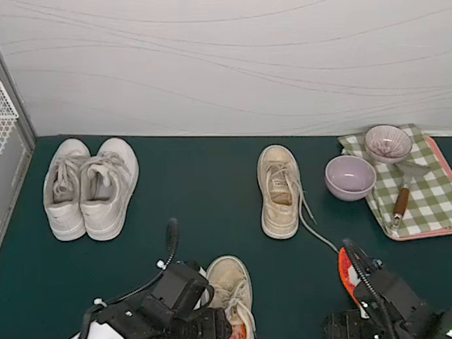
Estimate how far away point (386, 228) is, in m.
1.04
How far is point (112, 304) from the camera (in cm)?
64.9
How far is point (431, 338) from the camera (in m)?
0.59
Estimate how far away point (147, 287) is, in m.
0.67
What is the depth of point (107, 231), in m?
1.02
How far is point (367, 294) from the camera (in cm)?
60.9
